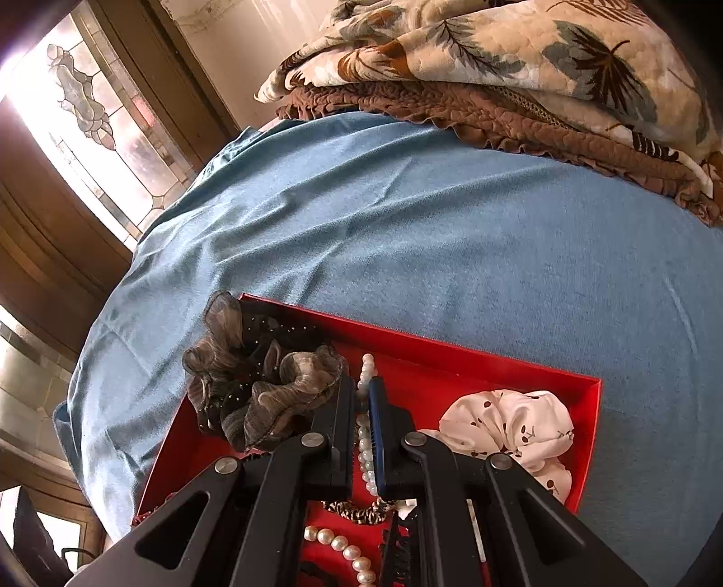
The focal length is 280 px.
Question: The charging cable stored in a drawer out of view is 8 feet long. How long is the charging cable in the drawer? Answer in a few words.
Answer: 8 feet

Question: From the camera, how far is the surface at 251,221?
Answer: It's about 299 mm away.

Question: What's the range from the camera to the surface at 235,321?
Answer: Somewhere near 151 mm.

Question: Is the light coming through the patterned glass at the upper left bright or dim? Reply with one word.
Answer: Bright

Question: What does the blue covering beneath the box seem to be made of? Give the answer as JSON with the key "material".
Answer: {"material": "fabric"}

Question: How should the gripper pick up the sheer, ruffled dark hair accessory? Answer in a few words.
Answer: Pinch gently, avoid snagging it

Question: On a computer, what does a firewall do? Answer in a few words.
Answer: Filters network traffic

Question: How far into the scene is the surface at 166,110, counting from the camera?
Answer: It's about 563 mm away.

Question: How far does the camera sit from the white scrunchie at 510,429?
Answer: About 102 mm.

